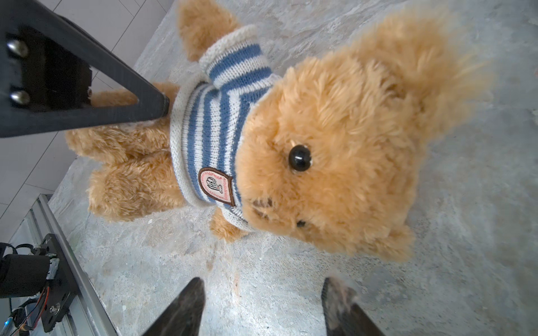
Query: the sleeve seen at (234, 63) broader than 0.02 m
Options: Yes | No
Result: Yes
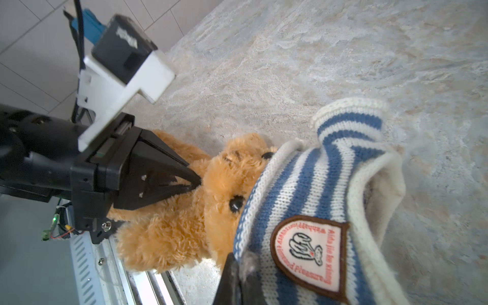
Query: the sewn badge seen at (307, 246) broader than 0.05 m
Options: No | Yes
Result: No
